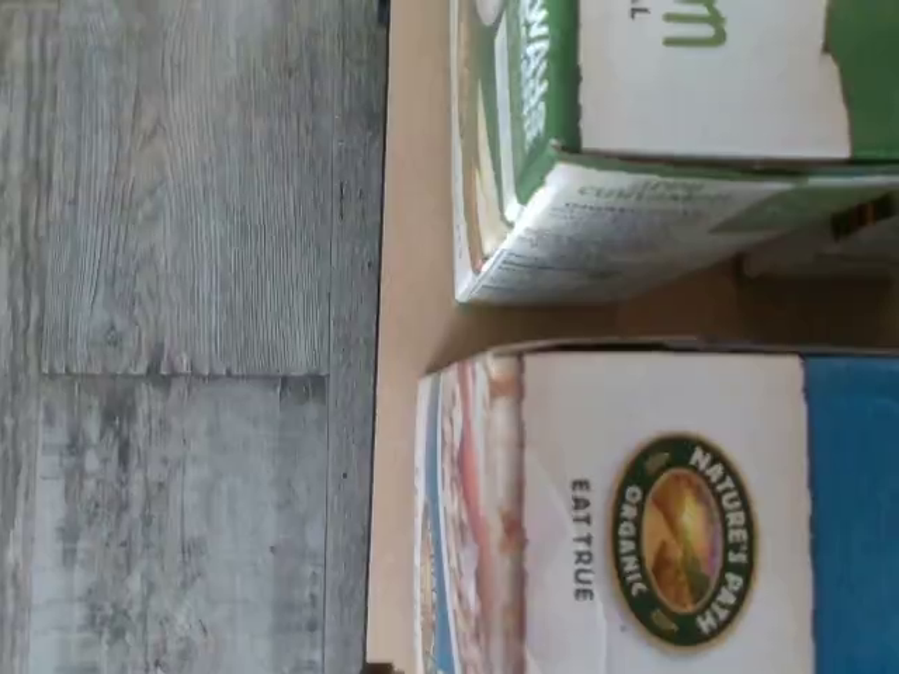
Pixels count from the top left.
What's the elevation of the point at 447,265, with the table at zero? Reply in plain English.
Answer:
It's 0.0 cm up.
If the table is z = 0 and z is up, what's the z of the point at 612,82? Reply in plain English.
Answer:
Its height is 20.2 cm.
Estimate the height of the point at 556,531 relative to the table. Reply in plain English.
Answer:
It's 20.5 cm up.
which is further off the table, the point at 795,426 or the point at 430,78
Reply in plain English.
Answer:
The point at 795,426 is higher.
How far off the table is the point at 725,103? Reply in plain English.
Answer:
Its height is 20.1 cm.
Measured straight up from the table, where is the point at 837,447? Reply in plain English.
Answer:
Its height is 20.2 cm.
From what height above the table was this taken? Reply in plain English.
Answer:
It's 32.5 cm up.
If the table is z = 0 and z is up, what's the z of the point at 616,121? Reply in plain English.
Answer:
Its height is 20.2 cm.
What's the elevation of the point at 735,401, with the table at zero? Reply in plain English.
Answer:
It's 20.3 cm up.
